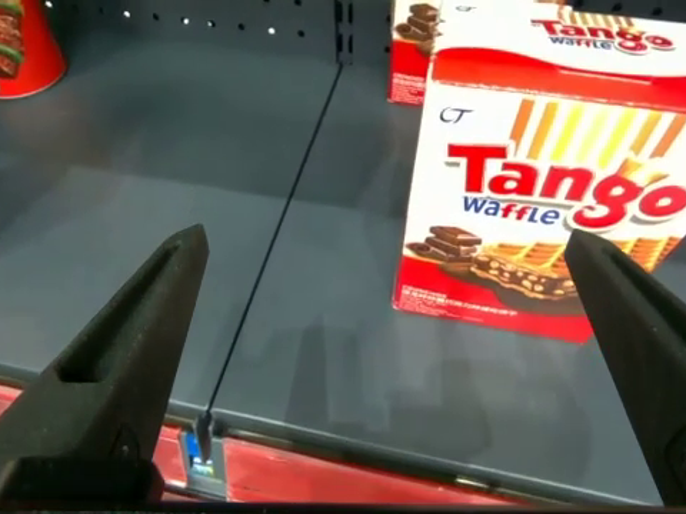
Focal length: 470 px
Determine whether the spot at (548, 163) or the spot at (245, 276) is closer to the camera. spot at (548, 163)
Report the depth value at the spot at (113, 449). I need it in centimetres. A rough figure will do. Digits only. 7
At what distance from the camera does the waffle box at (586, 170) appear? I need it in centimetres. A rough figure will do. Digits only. 15
